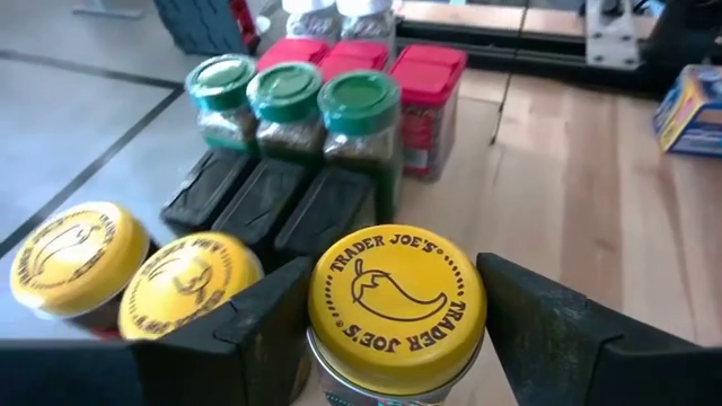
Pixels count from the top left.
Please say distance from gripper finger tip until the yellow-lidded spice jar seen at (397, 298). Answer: It measures 23 mm.
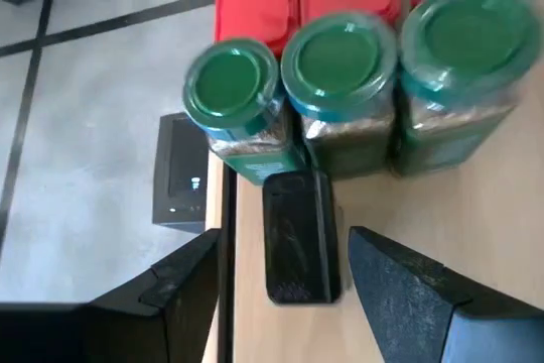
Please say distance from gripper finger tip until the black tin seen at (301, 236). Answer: It measures 29 mm.
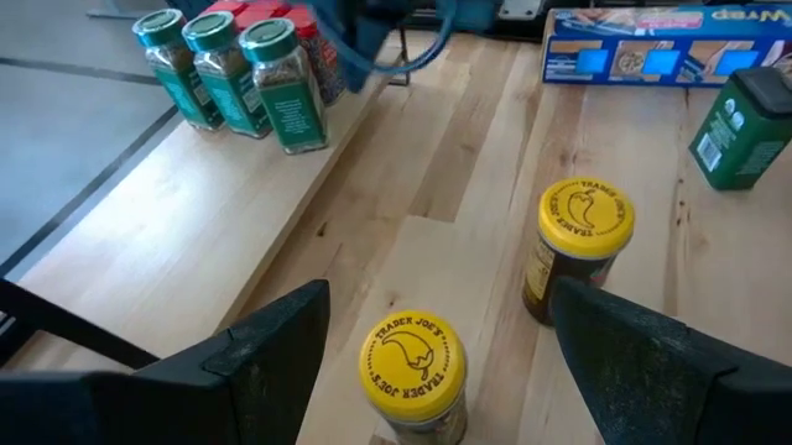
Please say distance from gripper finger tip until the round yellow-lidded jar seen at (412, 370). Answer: It measures 76 mm.
